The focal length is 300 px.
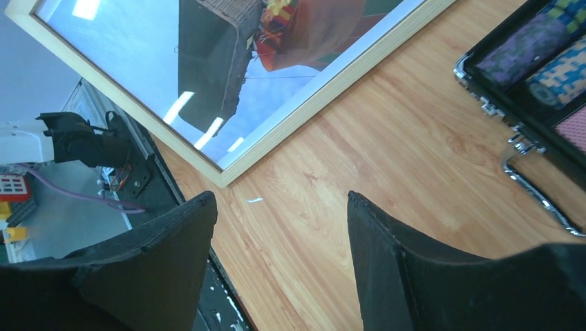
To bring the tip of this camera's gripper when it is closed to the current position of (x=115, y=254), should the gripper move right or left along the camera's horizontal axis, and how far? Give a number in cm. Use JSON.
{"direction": "left", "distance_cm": 3.7}

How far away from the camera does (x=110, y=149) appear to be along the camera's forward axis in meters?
0.561

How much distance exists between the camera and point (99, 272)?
61 mm

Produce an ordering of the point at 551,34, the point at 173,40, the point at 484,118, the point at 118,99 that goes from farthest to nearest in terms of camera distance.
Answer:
the point at 118,99
the point at 173,40
the point at 484,118
the point at 551,34

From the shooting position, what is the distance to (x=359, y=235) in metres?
0.115

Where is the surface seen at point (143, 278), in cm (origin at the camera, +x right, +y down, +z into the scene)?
(-3.9, 3.1, 7.9)

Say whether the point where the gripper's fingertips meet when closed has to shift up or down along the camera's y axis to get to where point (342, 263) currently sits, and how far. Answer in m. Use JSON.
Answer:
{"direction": "down", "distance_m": 0.108}

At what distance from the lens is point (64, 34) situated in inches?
13.92

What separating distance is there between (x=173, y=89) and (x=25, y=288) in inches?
15.14

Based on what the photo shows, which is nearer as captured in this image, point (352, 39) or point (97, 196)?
point (352, 39)

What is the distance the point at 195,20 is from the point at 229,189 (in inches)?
9.83

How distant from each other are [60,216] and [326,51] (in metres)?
0.750

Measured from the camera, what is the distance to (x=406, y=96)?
0.364m

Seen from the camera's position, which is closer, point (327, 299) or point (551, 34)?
point (551, 34)

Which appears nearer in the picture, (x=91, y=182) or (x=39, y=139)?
(x=39, y=139)

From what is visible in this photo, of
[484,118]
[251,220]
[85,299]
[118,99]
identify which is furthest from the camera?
[251,220]

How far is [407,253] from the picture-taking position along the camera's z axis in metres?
0.073

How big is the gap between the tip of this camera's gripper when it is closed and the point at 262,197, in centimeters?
30.1

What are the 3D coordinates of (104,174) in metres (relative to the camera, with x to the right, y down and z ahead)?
(-0.412, 0.023, 0.651)

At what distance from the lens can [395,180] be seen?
0.357 metres

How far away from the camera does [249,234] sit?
448mm

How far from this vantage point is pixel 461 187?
32.3 centimetres

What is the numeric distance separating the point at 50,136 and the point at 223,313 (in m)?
0.397

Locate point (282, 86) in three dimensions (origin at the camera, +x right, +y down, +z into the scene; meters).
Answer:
(-0.009, -0.104, 0.398)

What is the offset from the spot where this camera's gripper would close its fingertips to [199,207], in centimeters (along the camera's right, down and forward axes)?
(-3.2, 0.0, -2.6)

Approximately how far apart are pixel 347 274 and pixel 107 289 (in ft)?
1.132

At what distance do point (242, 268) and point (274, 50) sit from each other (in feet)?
1.032
